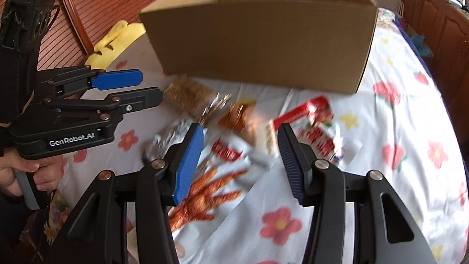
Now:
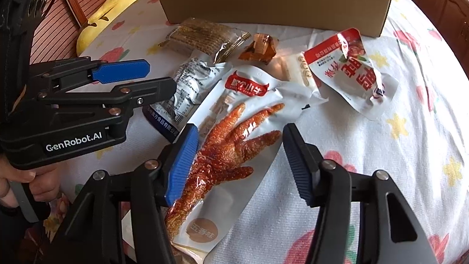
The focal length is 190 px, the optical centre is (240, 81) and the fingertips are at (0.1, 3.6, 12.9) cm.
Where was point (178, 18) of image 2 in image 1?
[173, 70]
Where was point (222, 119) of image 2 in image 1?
[200, 177]
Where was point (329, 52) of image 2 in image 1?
[297, 119]
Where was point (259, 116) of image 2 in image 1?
[226, 178]
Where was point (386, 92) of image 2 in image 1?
[345, 156]
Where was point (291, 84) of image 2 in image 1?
[257, 152]
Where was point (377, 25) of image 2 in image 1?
[352, 85]
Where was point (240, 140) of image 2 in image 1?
[208, 195]
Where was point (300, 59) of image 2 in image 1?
[268, 128]
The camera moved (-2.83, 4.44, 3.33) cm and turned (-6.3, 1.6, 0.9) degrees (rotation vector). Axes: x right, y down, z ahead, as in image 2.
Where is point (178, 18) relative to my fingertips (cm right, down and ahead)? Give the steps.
In image 1: (173, 70)
Lens distortion: too large to triangulate
Depth ~ 25.6 cm
Right of the camera ~ -9.0 cm
Down from the camera ~ -9.2 cm
Offset = (right, down, depth) - fingertips = (-9.0, -9.2, 25.6) - (0.1, 3.6, 12.9) = (-9.1, -12.8, 12.7) cm
Is that point where the fingertips would close? no
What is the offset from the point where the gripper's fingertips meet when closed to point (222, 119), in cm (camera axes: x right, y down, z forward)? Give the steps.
In image 1: (200, 177)
Lens distortion: too large to triangulate
Depth ~ 12.0 cm
Right of the camera = (x - centre x) * depth / focal length = (222 - 240) * 12.0 / 190 = -1.1 cm
Down from the camera = (y - centre y) * depth / focal length = (119 - 81) * 12.0 / 190 = 2.4 cm
Offset = (right, down, depth) - fingertips = (-1.1, 2.4, 12.0) - (0.1, 3.6, 12.9) = (-1.2, -1.2, -0.9) cm
Is that point where the fingertips would close? maybe
